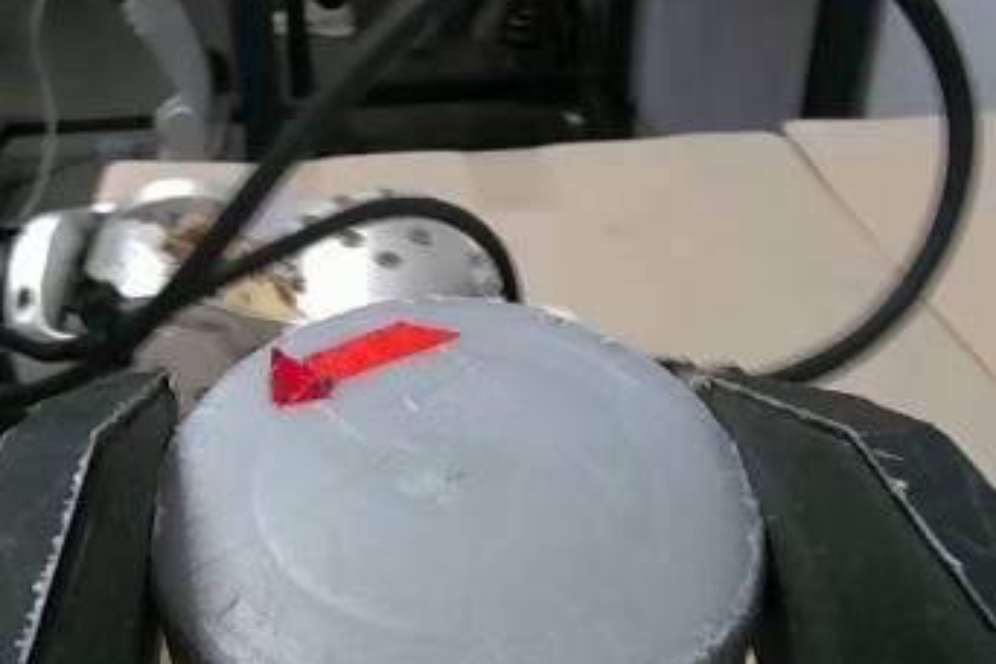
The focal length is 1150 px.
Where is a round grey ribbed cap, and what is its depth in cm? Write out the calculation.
Position in the image: (461, 583)
Edge pixels: (155, 569), (761, 569)
Apparent size = 761 - 155 = 606 px
Actual size ≈ 4.4 cm
Distance = focal length × actual size / apparent size = 1150 × 4.4 / 606 = 8.3 cm
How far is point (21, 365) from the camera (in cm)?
32.0
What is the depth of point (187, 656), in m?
0.080
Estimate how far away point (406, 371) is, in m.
0.100
